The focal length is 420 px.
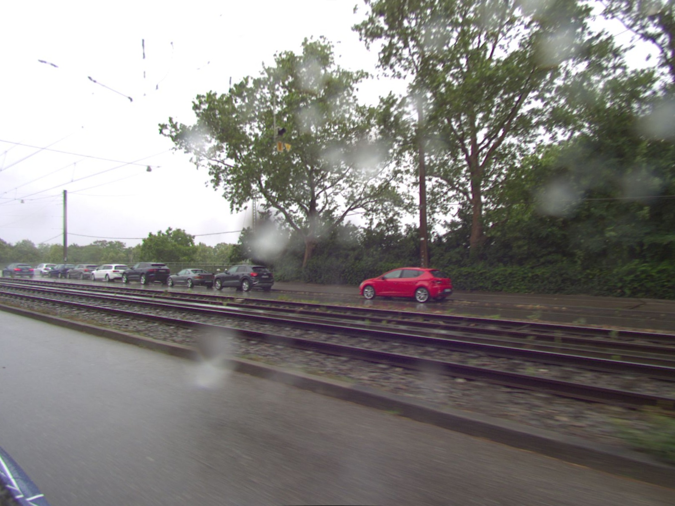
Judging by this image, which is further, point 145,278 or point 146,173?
point 145,278

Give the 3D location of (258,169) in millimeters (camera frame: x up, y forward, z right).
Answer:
(4743, 24588, -4594)

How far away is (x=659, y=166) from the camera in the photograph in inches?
651

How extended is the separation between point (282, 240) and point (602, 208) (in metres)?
21.1

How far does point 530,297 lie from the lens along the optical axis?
20476mm

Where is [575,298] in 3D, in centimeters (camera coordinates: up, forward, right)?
(-184, 1758, 988)

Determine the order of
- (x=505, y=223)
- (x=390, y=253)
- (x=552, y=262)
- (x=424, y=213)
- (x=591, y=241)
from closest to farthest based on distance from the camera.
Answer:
(x=591, y=241), (x=552, y=262), (x=505, y=223), (x=390, y=253), (x=424, y=213)

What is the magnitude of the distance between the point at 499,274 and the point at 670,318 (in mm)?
6860

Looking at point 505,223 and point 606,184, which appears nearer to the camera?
point 606,184

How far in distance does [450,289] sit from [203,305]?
32.4 feet

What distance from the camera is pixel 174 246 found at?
51.0 meters

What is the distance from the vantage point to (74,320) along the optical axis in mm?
9696

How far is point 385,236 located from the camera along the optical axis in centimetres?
2773

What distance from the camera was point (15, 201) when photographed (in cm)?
4494

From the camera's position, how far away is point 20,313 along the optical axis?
1135 centimetres

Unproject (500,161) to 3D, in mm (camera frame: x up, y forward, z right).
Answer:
(5730, 27120, 10522)

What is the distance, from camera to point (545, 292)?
19.8m

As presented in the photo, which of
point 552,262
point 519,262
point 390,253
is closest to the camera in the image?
point 552,262

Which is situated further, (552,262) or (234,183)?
(234,183)

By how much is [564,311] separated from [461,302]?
16.8ft

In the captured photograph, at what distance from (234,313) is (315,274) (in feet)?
59.2

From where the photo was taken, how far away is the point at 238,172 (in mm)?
24258

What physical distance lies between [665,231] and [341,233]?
19.1m
